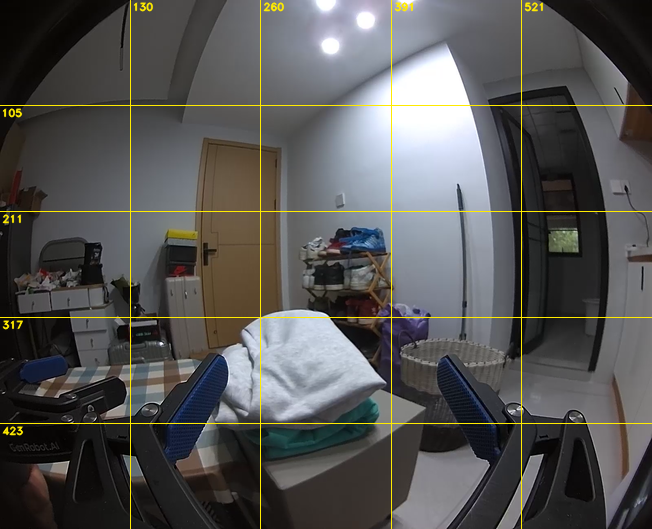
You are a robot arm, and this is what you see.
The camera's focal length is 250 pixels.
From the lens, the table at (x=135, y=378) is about 24.2 inches away.
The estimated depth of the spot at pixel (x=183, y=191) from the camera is 76.7 inches.
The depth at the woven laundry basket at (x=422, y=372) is 30.1 inches.
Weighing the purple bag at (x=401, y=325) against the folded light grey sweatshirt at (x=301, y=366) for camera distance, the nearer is the folded light grey sweatshirt.
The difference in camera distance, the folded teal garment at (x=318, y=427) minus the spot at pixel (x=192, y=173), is -63.7 inches.
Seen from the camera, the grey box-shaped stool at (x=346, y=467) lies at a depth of 12.9 inches.
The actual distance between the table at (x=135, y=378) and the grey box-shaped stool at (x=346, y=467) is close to 29.7 inches.
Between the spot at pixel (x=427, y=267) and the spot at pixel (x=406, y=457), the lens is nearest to the spot at pixel (x=406, y=457).
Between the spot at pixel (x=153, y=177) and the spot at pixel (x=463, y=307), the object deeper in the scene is the spot at pixel (x=153, y=177).
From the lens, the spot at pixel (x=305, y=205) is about 87.5 inches away.
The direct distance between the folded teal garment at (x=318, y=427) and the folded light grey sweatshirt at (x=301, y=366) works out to 4.2 inches.
